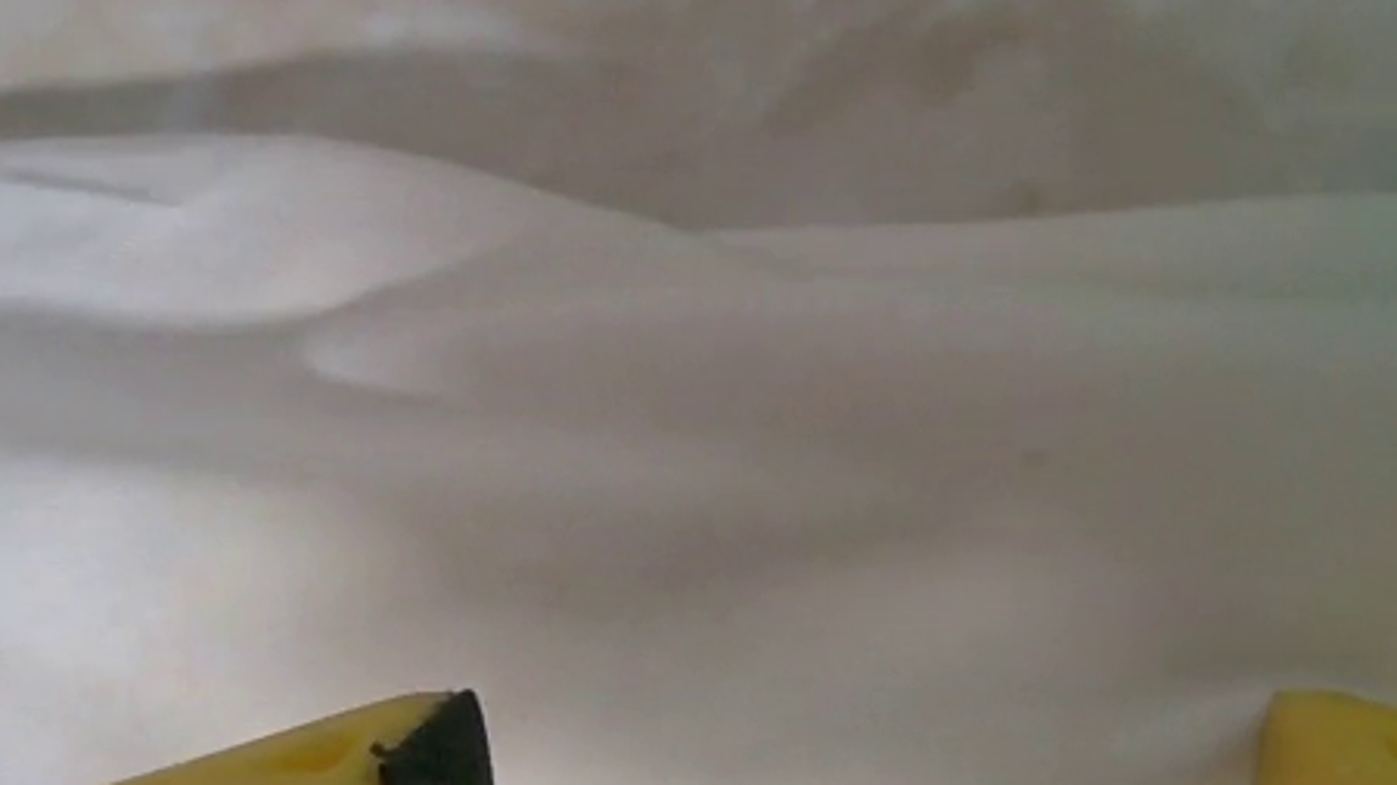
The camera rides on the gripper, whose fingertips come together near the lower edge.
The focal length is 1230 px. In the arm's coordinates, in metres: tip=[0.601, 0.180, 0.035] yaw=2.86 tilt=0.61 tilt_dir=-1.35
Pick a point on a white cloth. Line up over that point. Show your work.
White cloth: at (880, 572)
Where the gripper would land: (939, 692)
Error right in the image ~ -0.006 m
Error up in the image ~ 0.011 m
Image right, in the arm's axes = (cos(yaw), sin(yaw)) = (cos(2.86), sin(2.86)) = (-0.961, 0.278)
Image up, in the arm's axes = (-sin(yaw), cos(yaw)) = (-0.278, -0.961)
Move = error right * image right + error up * image up = -0.006 * (-0.961, 0.278) + 0.011 * (-0.278, -0.961) = (0.003, -0.012) m
Goal = tip + move = (0.601, 0.180) + (0.003, -0.012) = (0.604, 0.168) m
Length of the move = sqrt(0.003**2 + (-0.012)**2) = 0.012 m
Lined up already (within 0.02 m)? 0.012 < 0.02, so yes
